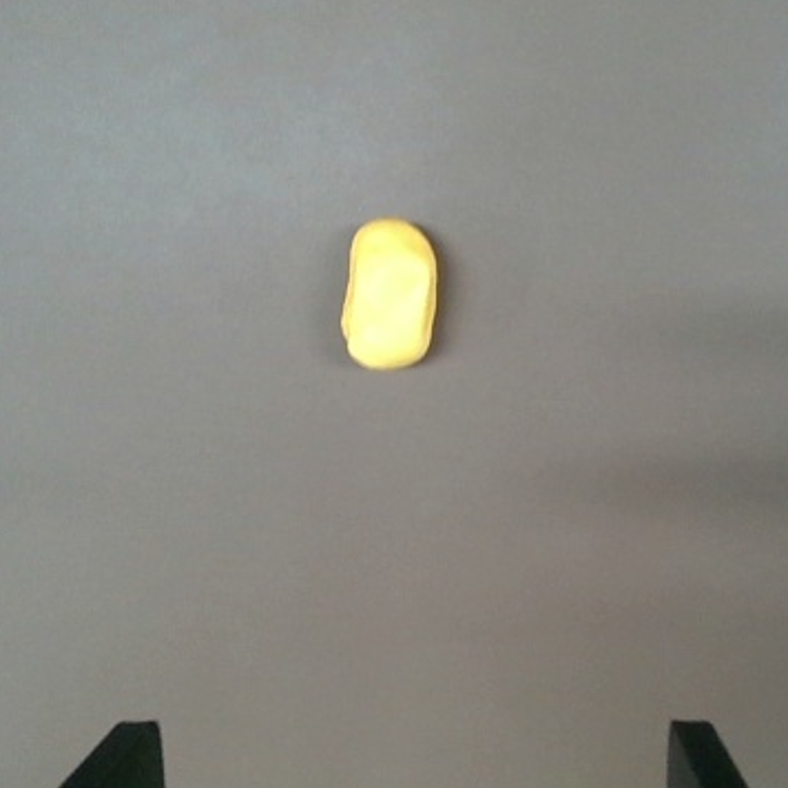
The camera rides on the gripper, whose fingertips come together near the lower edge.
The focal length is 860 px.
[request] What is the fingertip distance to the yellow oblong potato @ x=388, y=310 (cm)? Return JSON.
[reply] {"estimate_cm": 38.5}
